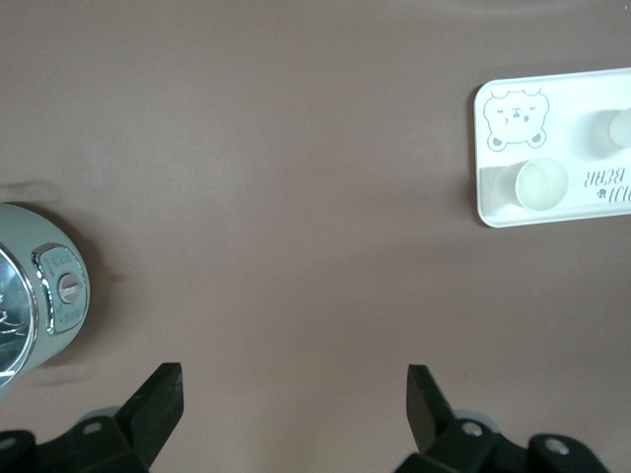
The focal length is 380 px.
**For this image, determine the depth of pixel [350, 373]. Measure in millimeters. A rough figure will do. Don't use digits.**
Six hundred thirty-seven millimetres.

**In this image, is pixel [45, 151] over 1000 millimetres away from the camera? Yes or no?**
No.

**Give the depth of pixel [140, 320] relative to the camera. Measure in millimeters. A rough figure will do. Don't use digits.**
Six hundred nine millimetres.

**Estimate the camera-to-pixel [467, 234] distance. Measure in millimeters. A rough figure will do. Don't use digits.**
Six hundred ten millimetres.

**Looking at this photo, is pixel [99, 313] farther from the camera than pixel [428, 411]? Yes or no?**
Yes.

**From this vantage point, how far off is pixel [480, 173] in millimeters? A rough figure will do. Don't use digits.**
Five hundred ninety-two millimetres.

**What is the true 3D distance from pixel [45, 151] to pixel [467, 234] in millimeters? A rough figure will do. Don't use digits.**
Six hundred fifty-seven millimetres.

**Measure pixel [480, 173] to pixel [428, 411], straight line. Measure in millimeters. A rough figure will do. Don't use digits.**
Five hundred forty-six millimetres.

